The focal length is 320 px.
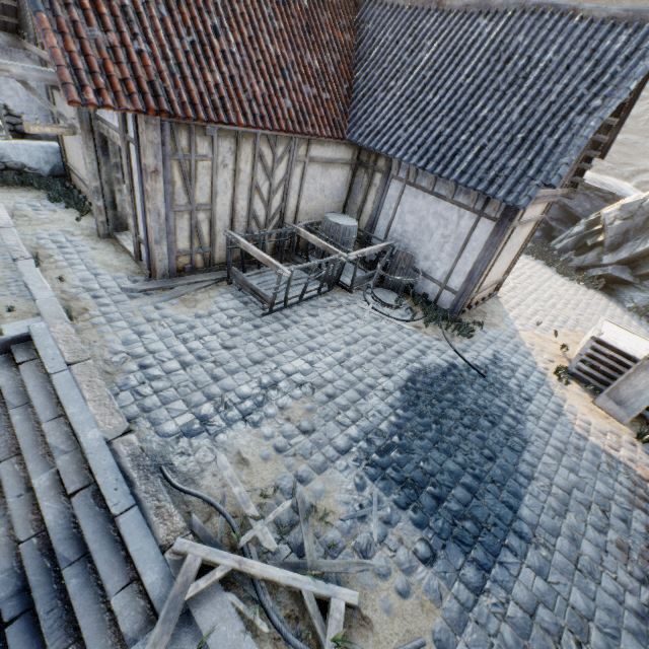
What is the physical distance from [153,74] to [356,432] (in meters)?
6.02

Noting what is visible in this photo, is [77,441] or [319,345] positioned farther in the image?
[319,345]

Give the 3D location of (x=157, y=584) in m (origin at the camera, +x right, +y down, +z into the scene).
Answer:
(-1.49, 2.32, 2.89)

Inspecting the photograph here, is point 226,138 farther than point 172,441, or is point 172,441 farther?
point 226,138

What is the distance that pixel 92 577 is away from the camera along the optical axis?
3.11 m

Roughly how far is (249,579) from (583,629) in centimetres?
352

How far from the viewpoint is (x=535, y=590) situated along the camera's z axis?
11.8 feet

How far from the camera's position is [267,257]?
6039 millimetres

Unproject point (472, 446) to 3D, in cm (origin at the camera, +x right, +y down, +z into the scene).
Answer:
(227, 188, 500)

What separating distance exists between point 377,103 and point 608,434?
27.3 feet

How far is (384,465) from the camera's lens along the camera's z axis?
438 cm

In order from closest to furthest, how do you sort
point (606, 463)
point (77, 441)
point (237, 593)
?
1. point (237, 593)
2. point (77, 441)
3. point (606, 463)

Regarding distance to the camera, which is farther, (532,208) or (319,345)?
(532,208)

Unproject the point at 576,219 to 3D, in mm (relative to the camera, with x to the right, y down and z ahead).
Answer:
(12364, -5150, 15922)

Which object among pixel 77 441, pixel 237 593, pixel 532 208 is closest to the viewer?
pixel 237 593

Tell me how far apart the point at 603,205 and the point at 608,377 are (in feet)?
42.9

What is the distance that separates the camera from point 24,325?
488 cm

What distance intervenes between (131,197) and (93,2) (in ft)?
8.47

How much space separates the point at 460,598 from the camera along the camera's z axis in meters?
3.36

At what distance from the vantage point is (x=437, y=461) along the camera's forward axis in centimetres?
463

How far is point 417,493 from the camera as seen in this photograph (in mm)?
4180

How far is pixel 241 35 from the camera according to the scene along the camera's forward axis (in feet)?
19.7

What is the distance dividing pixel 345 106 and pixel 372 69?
1.32m
